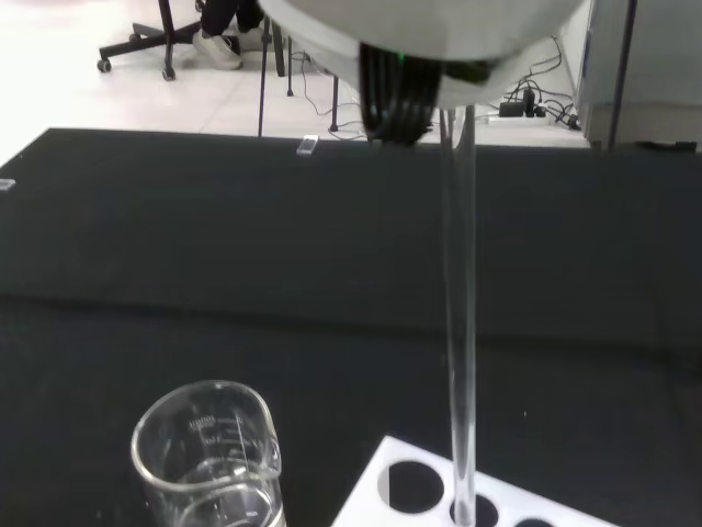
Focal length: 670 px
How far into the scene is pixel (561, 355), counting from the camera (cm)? It's 49.8cm away.
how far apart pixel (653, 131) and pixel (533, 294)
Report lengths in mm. About 1873mm, straight-line.
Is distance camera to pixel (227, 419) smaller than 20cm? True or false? false
